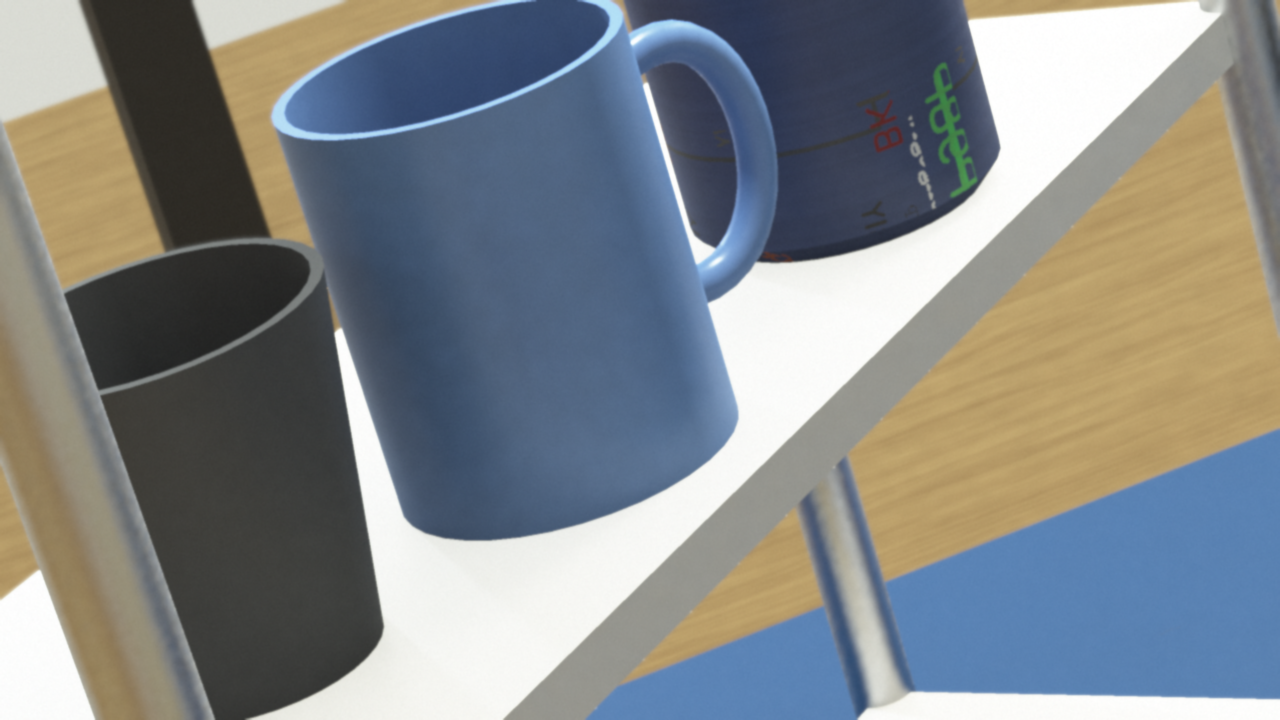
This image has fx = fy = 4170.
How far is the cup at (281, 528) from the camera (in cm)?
96.1
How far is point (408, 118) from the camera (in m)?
1.000
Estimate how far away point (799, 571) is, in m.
3.594
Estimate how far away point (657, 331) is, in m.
0.953
